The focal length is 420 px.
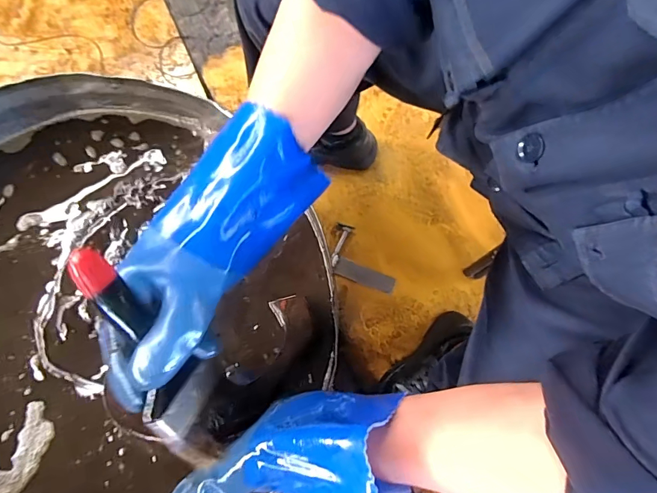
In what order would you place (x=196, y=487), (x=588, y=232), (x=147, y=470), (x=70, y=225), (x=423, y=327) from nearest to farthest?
(x=588, y=232)
(x=196, y=487)
(x=147, y=470)
(x=70, y=225)
(x=423, y=327)

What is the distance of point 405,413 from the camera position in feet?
1.09

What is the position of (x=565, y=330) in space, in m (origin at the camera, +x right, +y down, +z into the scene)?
(0.212, 0.075, 0.368)

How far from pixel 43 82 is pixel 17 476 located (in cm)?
44.7

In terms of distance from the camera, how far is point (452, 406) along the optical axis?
32.5 centimetres

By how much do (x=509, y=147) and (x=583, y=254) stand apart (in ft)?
0.30

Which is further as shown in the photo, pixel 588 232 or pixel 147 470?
pixel 147 470

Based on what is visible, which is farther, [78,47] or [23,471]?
[78,47]

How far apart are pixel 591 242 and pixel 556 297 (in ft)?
0.45

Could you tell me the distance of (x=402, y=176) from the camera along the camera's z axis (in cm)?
87.0

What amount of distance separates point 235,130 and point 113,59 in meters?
0.79

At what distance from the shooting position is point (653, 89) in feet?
0.73

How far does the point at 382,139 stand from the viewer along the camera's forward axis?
877mm

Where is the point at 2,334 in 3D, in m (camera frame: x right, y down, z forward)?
(-0.384, 0.104, 0.507)

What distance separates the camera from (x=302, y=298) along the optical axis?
0.50 meters

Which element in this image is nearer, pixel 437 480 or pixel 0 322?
pixel 437 480

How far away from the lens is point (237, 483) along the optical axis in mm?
339

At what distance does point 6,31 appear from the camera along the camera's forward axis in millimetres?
954

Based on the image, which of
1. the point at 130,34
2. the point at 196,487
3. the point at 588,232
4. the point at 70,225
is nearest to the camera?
the point at 588,232

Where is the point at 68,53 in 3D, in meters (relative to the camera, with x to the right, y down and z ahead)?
(-0.573, -0.426, 0.940)

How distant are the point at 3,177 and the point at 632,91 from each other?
66.5cm

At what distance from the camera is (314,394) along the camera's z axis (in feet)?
1.20
